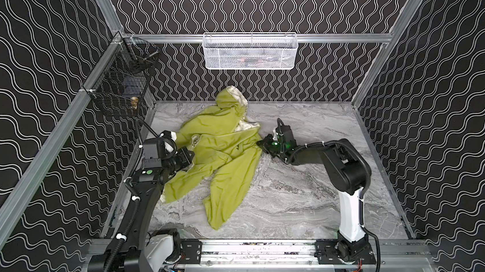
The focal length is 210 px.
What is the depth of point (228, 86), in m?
1.168
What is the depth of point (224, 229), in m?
0.811
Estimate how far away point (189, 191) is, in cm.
89.2
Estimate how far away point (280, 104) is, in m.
1.215
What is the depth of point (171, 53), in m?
1.038
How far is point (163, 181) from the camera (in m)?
0.591
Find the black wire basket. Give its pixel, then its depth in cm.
(119, 84), 94.9 cm
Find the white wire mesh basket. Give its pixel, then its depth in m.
(276, 53), 0.960 m
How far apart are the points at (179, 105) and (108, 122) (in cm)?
40.1
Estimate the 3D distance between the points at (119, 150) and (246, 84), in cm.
68.9
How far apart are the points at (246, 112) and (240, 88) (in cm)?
14.2
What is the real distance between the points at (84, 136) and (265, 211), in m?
0.715
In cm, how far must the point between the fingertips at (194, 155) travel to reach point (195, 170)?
12.4
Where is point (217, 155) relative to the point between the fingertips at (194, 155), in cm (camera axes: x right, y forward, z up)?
7.3, 11.2, -1.9
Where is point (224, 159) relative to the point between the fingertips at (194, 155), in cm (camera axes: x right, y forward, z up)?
10.6, 11.0, -3.4
